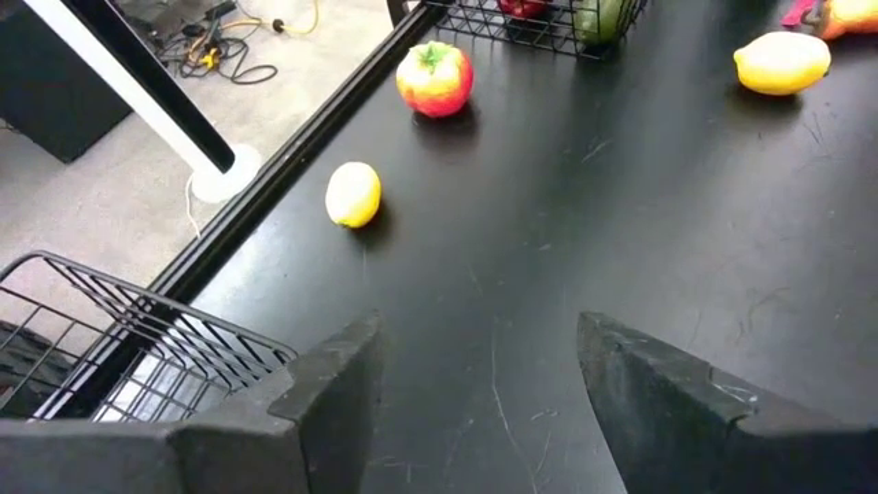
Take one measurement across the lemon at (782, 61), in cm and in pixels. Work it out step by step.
True size ~ 5.7 cm
Edges: (775, 32), (791, 93)
Size in pixels = sqrt((791 - 775)**2 + (93 - 32)**2) = 63 px
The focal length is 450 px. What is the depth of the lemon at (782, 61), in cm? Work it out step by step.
Depth = focal length * true size / size in pixels = 450 * 5.7 / 63 = 40.7 cm
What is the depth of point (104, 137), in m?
2.21
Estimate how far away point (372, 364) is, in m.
0.09
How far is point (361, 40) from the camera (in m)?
2.23
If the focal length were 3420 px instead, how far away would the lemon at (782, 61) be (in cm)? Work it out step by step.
Depth = focal length * true size / size in pixels = 3420 * 5.7 / 63 = 309.4 cm
